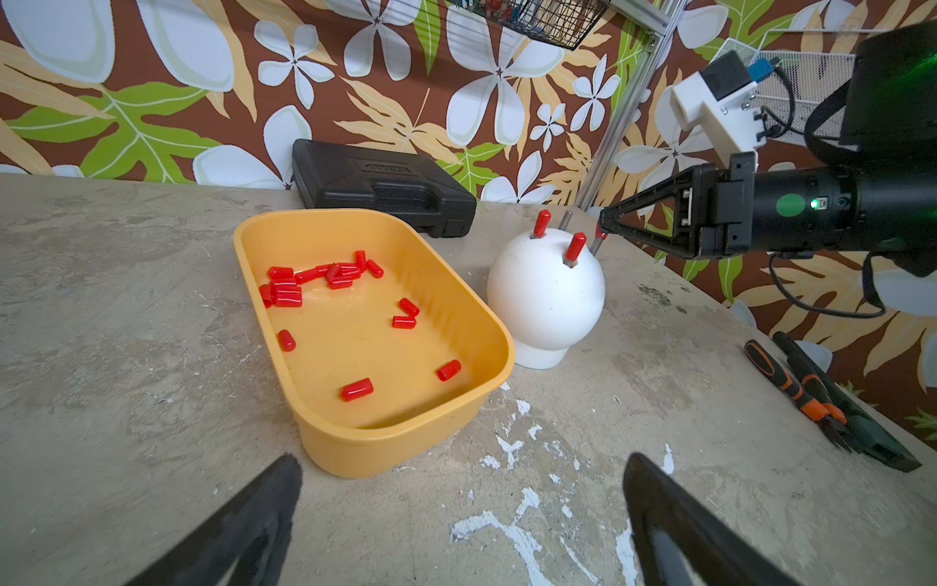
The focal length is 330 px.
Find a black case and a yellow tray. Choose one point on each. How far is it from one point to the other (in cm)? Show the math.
Black case: at (398, 184), depth: about 46.3 cm
Yellow tray: at (359, 436), depth: about 16.7 cm
Difference in the image plane: about 21.1 cm
Depth difference = 46.3 - 16.7 = 29.6 cm
Straight-line distance = sqrt(difference in the image plane^2 + depth difference^2) = sqrt(21.1^2 + 29.6^2) = 36.4 cm
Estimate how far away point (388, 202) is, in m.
0.452
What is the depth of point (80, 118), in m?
0.380
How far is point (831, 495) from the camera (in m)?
0.320
